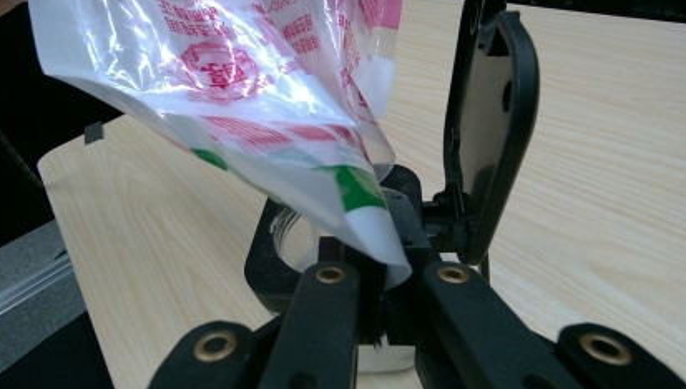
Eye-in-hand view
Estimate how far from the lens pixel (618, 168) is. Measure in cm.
26.0 cm
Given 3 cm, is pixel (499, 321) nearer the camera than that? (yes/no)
No
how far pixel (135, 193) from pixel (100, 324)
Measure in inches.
5.4 in
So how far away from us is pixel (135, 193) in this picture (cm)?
33.8 cm
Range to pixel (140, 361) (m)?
0.216 m
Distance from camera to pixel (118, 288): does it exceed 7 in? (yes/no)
Yes
